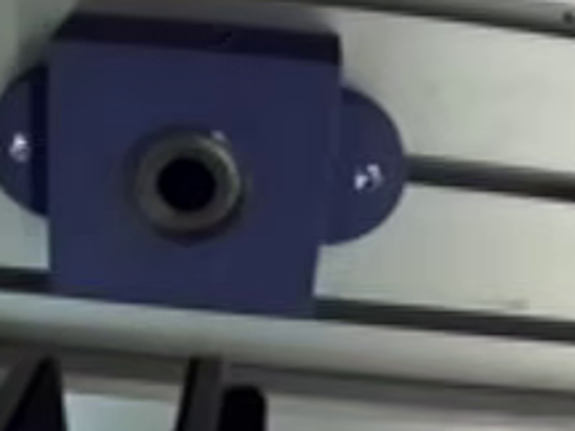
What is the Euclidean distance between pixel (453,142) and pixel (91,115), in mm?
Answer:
102 mm
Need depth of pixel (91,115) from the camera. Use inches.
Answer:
10.2 in
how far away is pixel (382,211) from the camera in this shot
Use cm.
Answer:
28.6 cm
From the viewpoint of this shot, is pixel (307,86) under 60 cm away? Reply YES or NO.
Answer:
YES
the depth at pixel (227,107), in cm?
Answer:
25.9 cm
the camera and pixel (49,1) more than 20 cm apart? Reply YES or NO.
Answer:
YES
